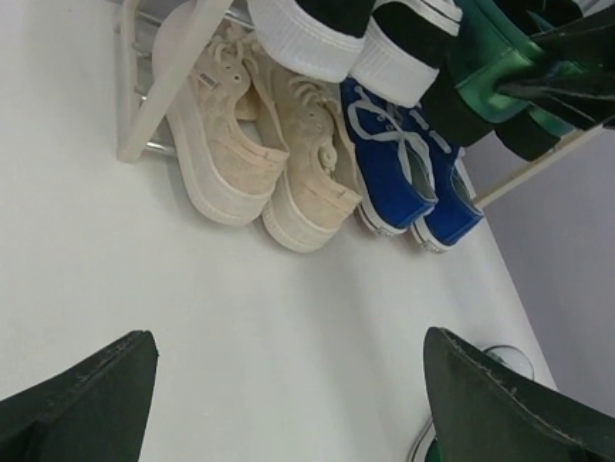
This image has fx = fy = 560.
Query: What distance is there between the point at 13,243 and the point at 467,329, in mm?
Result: approx. 540 mm
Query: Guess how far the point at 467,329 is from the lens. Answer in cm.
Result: approx. 71.7 cm
